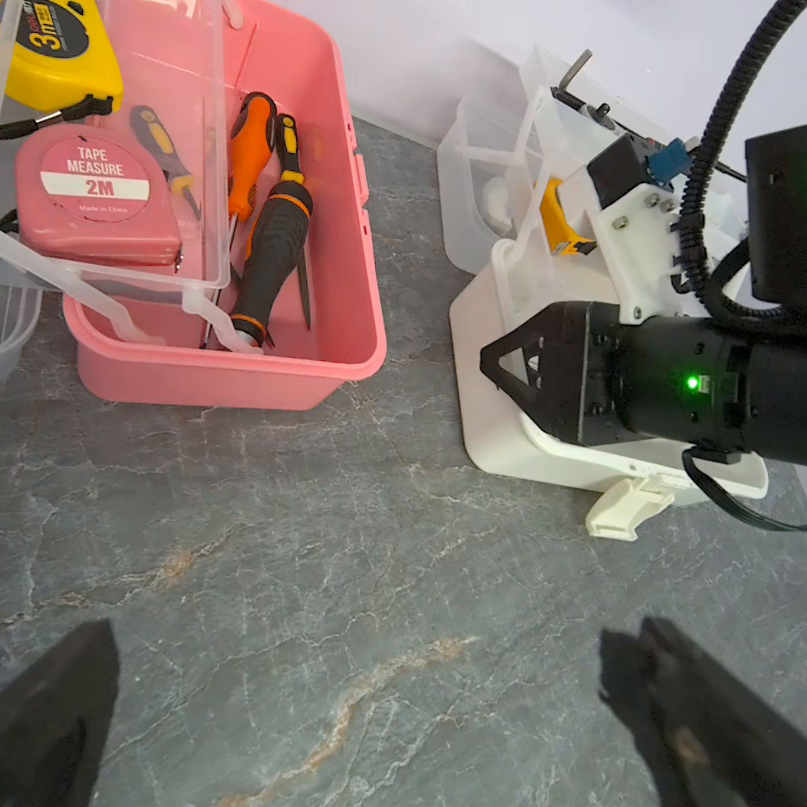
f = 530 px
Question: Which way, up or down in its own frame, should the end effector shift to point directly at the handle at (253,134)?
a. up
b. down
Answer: a

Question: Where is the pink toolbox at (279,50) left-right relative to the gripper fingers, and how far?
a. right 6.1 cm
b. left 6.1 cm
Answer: b

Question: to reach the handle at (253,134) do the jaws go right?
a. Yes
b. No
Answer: b

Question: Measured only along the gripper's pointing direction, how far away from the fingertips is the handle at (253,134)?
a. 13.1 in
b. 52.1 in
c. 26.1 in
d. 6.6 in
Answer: a

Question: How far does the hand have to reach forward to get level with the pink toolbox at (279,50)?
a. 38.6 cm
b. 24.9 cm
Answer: a

